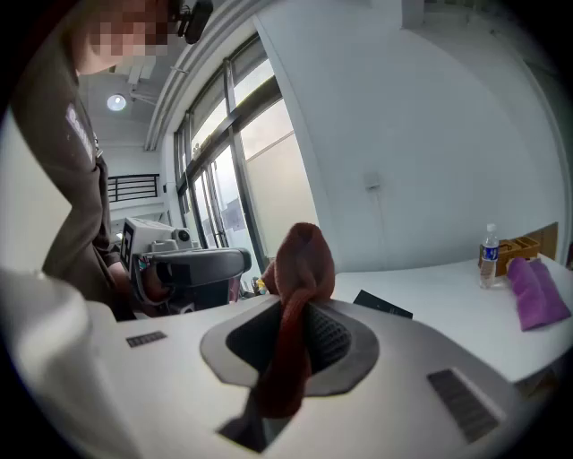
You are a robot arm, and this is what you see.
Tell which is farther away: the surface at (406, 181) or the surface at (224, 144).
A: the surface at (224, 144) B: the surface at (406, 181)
A
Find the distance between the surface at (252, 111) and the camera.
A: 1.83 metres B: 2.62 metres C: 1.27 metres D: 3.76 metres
C
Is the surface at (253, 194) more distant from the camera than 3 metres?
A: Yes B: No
B
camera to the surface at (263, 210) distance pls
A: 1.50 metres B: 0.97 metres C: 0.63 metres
A
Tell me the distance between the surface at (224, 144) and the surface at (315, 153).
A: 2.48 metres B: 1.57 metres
B
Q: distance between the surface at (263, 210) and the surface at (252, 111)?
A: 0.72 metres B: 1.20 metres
B
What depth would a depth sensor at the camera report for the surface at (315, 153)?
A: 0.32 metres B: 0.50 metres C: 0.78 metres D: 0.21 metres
C
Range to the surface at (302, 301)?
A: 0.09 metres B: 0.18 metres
A
